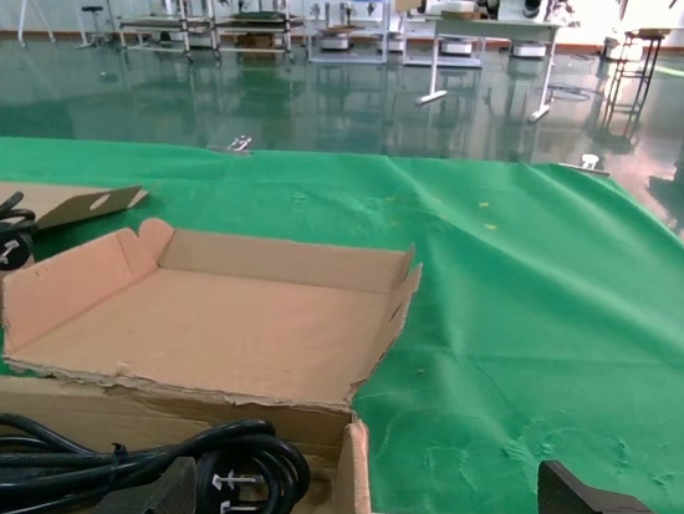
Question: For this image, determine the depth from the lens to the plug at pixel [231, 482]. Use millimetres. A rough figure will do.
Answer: The camera is 241 mm from the plug at pixel [231, 482].

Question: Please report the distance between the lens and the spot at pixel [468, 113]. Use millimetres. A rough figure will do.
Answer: About 3154 mm.

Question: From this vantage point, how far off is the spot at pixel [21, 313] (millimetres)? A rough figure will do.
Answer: I'd estimate 325 mm.

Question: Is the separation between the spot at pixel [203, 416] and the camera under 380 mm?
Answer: yep

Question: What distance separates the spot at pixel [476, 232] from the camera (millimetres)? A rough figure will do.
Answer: Looks like 522 mm.

